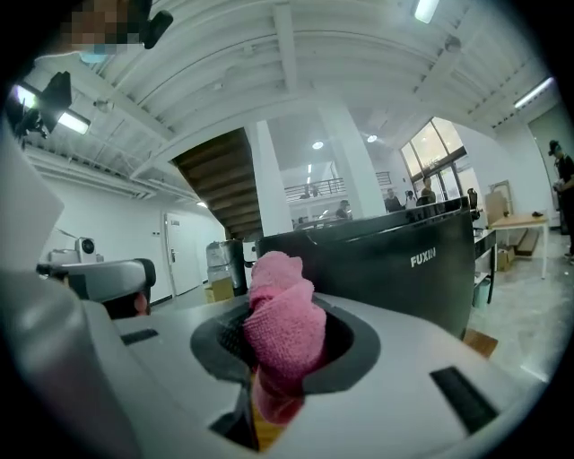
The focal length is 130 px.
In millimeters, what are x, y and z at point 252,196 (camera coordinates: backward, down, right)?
(-2547, -588, -624)

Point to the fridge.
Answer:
(395,269)

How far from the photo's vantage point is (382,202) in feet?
3.124

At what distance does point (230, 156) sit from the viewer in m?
1.897

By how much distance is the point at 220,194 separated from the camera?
2.377m

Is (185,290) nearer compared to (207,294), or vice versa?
(207,294)

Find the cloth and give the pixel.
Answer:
[282,324]

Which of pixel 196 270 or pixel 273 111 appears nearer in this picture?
pixel 273 111

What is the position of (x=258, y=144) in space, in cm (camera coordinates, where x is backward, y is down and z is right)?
(-138.1, -93.1, -29.4)

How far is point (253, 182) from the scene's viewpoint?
2306mm

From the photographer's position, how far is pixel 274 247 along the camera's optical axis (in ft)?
0.518

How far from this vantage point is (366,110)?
137.68 inches

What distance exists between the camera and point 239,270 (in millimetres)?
2266

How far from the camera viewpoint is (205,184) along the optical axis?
220.2 centimetres

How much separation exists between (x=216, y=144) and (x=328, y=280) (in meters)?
2.247

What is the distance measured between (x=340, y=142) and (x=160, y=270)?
3887 mm

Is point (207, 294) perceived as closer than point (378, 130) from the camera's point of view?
Yes

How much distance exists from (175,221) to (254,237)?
2.512 m

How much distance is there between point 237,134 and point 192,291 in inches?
145.04
